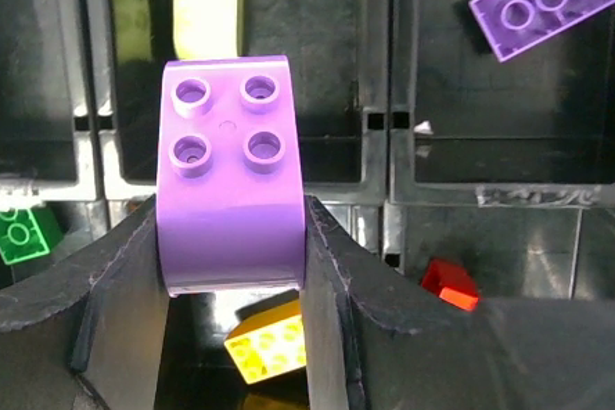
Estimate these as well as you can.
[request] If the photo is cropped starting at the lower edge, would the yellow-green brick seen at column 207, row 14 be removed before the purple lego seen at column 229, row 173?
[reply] No.
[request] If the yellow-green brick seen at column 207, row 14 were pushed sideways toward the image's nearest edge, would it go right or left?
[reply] Left.
